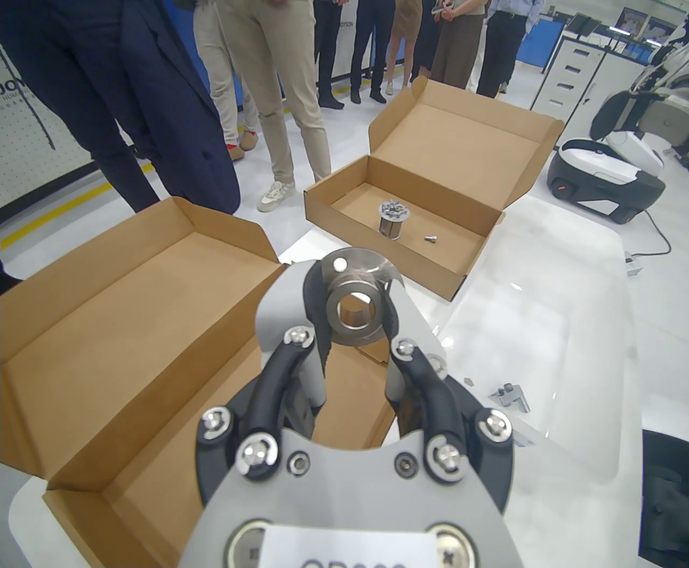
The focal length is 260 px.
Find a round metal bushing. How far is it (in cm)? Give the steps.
Pixel: (362, 272)
Edge pixels: (359, 247), (369, 343)
Size in pixels = sqrt((369 - 359)**2 + (343 - 247)**2) = 97 px
True size ~ 5.1 cm
Depth = focal length * true size / size in pixels = 260 * 5.1 / 97 = 13.7 cm
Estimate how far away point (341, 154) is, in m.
2.043
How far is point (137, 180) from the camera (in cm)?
107.5
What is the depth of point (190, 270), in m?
0.371
